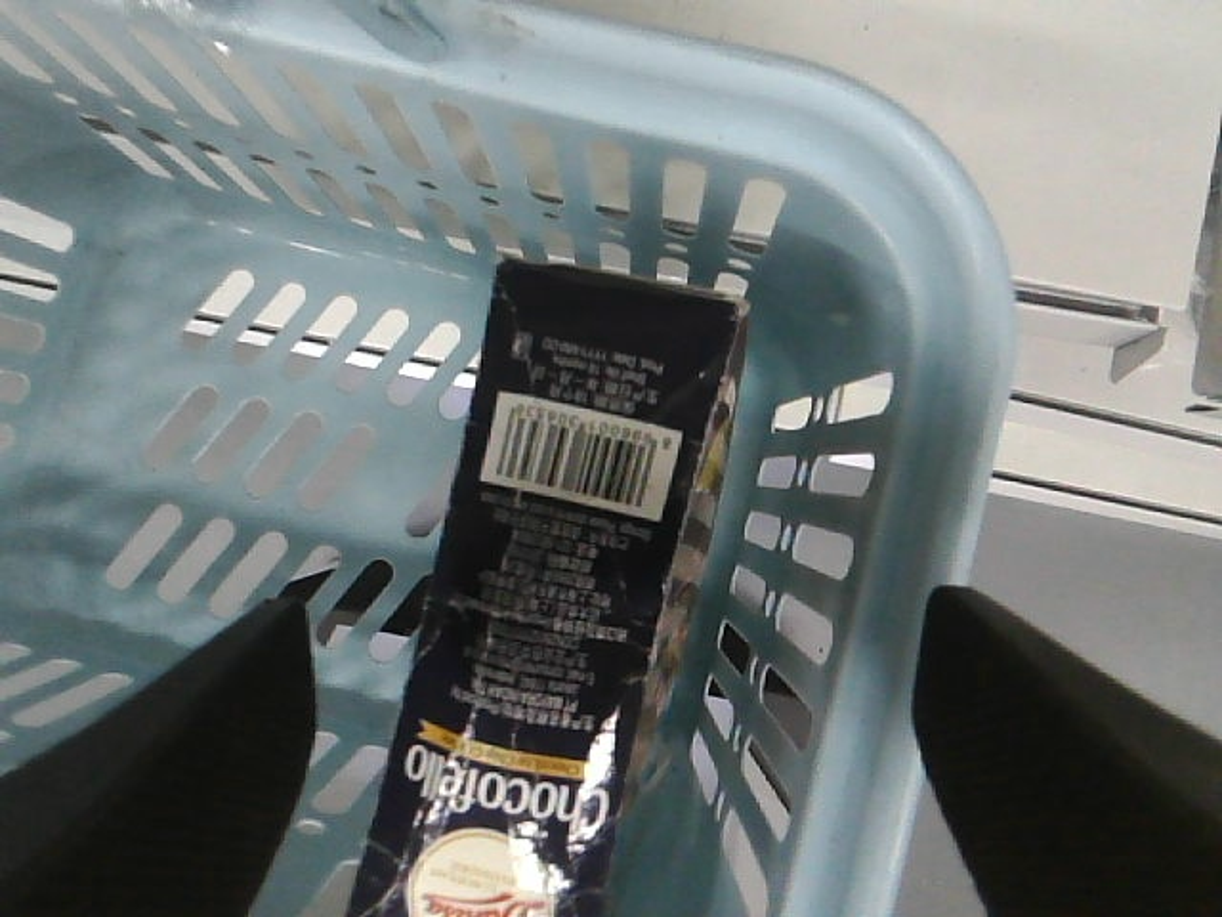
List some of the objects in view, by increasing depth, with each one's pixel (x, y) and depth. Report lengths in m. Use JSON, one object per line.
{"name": "black chocolate box", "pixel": [573, 545], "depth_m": 0.150}
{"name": "light blue plastic basket", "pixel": [249, 249], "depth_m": 0.318}

